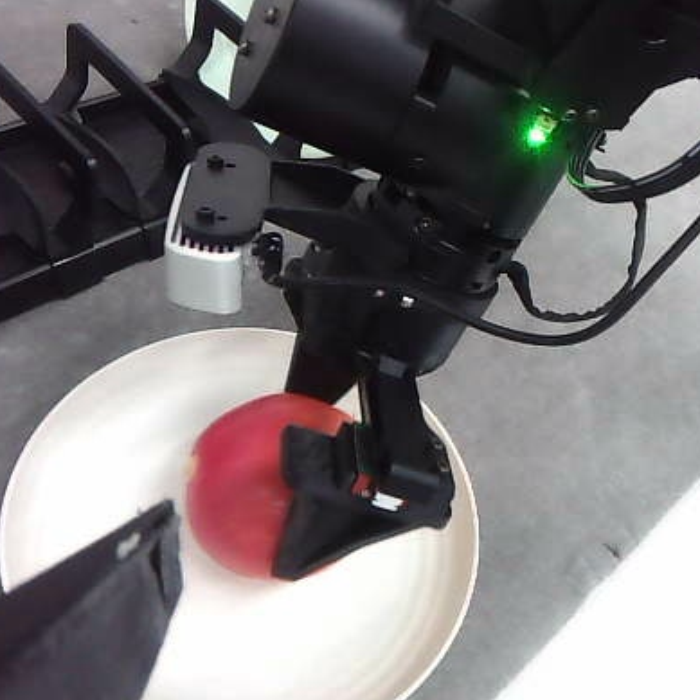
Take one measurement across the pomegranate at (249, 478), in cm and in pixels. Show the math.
Real size ≈ 7.2 cm
Endpoints: (213, 556), (290, 394)
Apparent size = √((290 - 213)² + (556 - 394)²) = 179 px
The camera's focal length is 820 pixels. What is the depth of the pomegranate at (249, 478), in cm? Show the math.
Distance = focal length · real size / apparent size = 820 · 7.2 / 179 = 33.0 cm
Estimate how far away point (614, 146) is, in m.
0.68
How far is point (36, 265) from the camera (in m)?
0.42
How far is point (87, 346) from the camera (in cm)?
41.9
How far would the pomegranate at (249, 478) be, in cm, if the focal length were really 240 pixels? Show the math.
Distance = focal length · real size / apparent size = 240 · 7.2 / 179 = 9.7 cm
